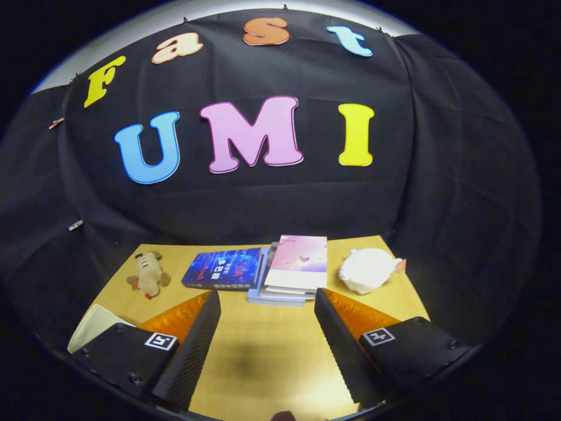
The plush toy @ x=149, y=273 is at a depth of 52.2 cm.
Between the blue book @ x=222, y=268 and pixel x=189, y=322, the greater distance from the camera belongs to the blue book @ x=222, y=268.
Of pixel x=182, y=103 and pixel x=182, y=190, the one farther from the camera is pixel x=182, y=190.
Along the camera's viewing axis, pixel x=415, y=133 is 60.5 cm out.
Relative to the camera, pixel x=277, y=94 sits at a depth of 55.4 cm.
Pixel x=215, y=139 sits 62.0 cm from the camera.
Pixel x=340, y=88 lies at roughly 54.0 cm from the camera.
